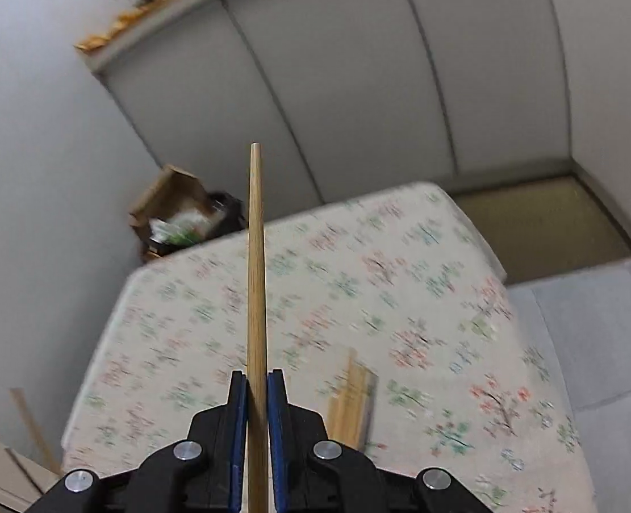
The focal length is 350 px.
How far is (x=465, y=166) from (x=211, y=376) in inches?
33.78

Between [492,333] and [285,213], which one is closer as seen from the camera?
[492,333]

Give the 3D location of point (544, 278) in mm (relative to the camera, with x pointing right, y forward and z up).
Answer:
(532, 680, -32)

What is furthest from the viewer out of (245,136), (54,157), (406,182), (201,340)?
(406,182)

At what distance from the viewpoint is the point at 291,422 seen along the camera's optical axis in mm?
84

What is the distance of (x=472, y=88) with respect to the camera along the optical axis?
2.485 feet

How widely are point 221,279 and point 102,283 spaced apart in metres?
0.35

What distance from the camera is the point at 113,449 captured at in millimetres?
329

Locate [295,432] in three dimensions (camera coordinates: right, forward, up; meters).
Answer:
(-0.004, 0.081, -0.044)

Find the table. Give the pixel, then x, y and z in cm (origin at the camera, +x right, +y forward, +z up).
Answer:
(377,291), at (7.2, 39.7, -3.9)

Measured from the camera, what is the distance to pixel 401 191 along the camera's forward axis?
520mm

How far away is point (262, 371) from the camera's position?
0.11 metres

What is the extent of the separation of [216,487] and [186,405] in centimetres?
34.7

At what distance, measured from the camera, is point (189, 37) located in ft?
2.29

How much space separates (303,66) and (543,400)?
80.5cm

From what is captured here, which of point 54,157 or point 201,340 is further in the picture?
point 54,157

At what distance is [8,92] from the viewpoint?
0.46 m

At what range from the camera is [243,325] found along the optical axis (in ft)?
1.40
